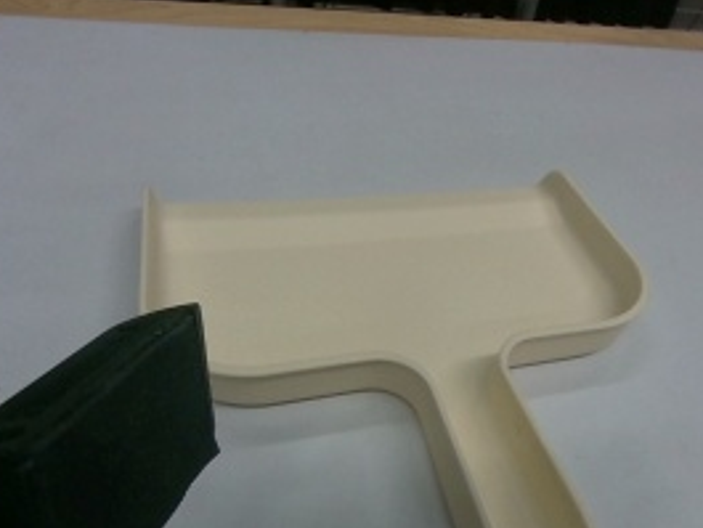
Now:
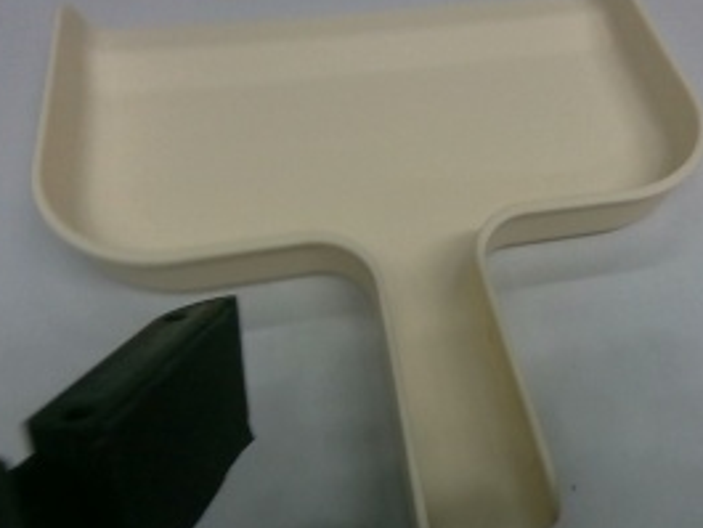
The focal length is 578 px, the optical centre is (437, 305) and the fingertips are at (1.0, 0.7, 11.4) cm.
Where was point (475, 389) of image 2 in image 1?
[510, 472]
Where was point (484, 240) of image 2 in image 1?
[505, 355]
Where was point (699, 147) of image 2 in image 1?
[643, 291]
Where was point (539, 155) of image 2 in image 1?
[527, 298]
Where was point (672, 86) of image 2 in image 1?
[615, 250]
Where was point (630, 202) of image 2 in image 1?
[602, 330]
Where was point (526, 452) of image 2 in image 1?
[562, 512]
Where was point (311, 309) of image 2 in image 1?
[369, 418]
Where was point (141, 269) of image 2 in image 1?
[235, 384]
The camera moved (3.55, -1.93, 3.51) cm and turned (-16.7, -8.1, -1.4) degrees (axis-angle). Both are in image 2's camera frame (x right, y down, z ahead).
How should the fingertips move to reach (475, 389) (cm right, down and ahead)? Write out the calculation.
Same point in image 1: (510, 472)
Lens distortion: small
With the camera's turn undone = (510, 472) rotated by (16.7, 8.1, 1.4) degrees = (589, 304)
Parallax in x = 589 - 475 = 114 px
Pixels from centre = 589 - 437 = 152 px
Depth = (focal length * move right - pixels from centre * move ahead) / parallax = (578 * 3.55 - 152 * 3.51) / 114 = (2051.9 - 533.52) / 114 = 1518.38 / 114 = 13.3 cm
Right of the camera = (x - centre x) * depth / focal length = (475 - 437) * 13.3 / 578 = 0.9 cm
Down from the camera = (y - centre y) * depth / focal length = (389 - 305) * 13.3 / 578 = 1.9 cm
Offset = (right, down, depth) - fingertips = (0.9, 1.9, 13.3) - (1.0, 0.7, 11.4) = (-0.1, 1.2, 1.9) cm
Would the fingertips close on that exact spot? no
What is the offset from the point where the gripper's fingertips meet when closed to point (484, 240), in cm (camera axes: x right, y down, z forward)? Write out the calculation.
Same point in image 1: (505, 355)
Lens distortion: small
With the camera's turn undone = (505, 355) rotated by (16.7, 8.1, 1.4) degrees = (593, 186)
Parallax in x = 593 - 484 = 109 px
Pixels from centre = 593 - 437 = 156 px
Depth = (focal length * move right - pixels from centre * move ahead) / parallax = (578 * 3.55 - 156 * 3.51) / 109 = (2051.9 - 547.56) / 109 = 1504.34 / 109 = 13.8 cm
Right of the camera = (x - centre x) * depth / focal length = (484 - 437) * 13.8 / 578 = 1.1 cm
Down from the camera = (y - centre y) * depth / focal length = (240 - 305) * 13.8 / 578 = -1.6 cm
Offset = (right, down, depth) - fingertips = (1.1, -1.6, 13.8) - (1.0, 0.7, 11.4) = (0.1, -2.3, 2.4) cm
Would the fingertips close on that exact spot? no
